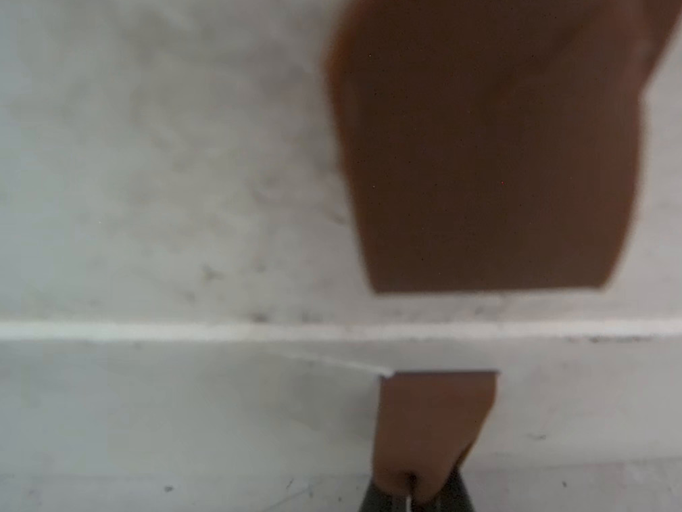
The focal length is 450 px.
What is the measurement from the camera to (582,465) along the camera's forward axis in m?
0.12

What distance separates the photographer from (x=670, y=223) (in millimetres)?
48

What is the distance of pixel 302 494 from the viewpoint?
12.3 centimetres

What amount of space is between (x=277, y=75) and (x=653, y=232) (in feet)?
0.15

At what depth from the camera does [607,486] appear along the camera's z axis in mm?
117

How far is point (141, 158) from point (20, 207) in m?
0.02

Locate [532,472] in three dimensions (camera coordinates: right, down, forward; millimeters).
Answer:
(53, 55, 121)

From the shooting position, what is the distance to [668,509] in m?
0.11

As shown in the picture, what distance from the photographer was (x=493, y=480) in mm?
121

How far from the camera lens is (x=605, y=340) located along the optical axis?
70 mm

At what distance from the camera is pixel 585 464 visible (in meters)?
0.12

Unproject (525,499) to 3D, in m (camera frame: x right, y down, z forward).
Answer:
(0.049, 0.060, 0.118)

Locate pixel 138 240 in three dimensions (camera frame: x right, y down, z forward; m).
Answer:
(-0.023, -0.002, 0.058)

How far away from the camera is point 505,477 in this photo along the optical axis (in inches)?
4.77

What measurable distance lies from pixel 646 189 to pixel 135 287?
0.211 feet
